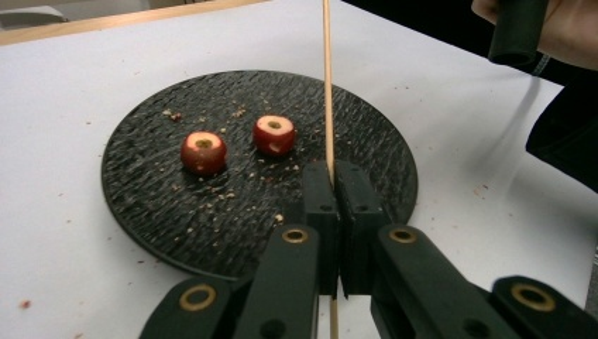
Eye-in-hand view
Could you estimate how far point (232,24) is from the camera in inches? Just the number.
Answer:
16.6
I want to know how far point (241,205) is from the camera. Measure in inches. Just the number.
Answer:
7.4
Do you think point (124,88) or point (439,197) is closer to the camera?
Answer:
point (439,197)
